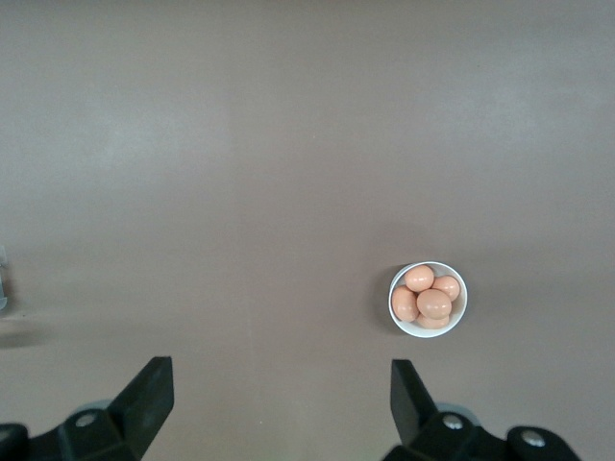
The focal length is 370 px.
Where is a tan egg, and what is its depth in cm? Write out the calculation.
Position in the image: (402, 298)
Opposite edges: (401, 287), (407, 321)
Size in pixels = sqrt((407 - 401)^2 + (321 - 287)^2) = 35 px
True size: about 5.1 cm
Depth = focal length * true size / size in pixels = 370 * 5.1 / 35 = 53.9 cm
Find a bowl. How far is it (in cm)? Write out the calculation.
Position in the image: (440, 269)
Opposite edges: (427, 261), (427, 337)
Size in pixels = 337 - 261 = 76 px
True size: about 11.6 cm
Depth = focal length * true size / size in pixels = 370 * 11.6 / 76 = 56.5 cm
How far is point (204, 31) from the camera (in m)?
0.542
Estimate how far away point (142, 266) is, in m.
0.593
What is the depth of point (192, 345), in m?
0.612
